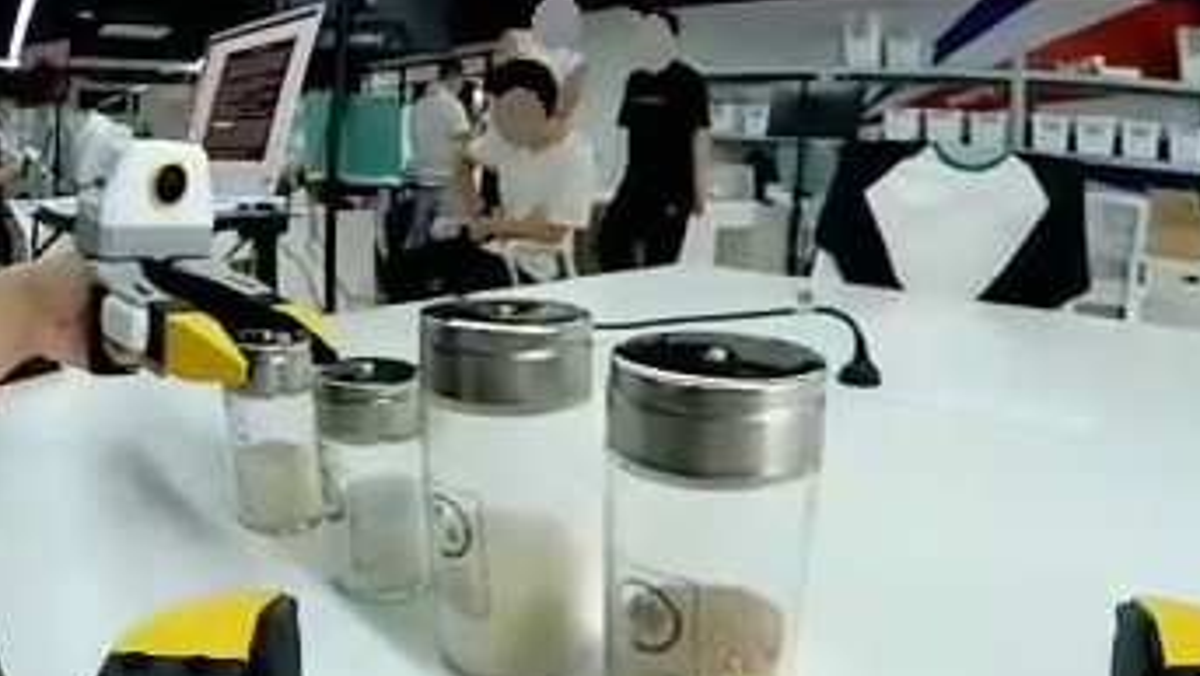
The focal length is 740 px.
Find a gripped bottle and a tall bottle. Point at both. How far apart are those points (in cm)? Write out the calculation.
Gripped bottle: pixel (271, 429), depth ~ 27.8 cm
Tall bottle: pixel (708, 551), depth ~ 16.0 cm
Offset in the image plane ~ 19.0 cm
Depth offset = 27.8 - 16.0 = 11.8 cm
Distance = sqrt(offset in the image plane**2 + depth offset**2) = sqrt(19.0**2 + 11.8**2) = 22.4 cm
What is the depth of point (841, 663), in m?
0.232
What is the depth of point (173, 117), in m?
4.788
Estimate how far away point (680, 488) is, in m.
0.158
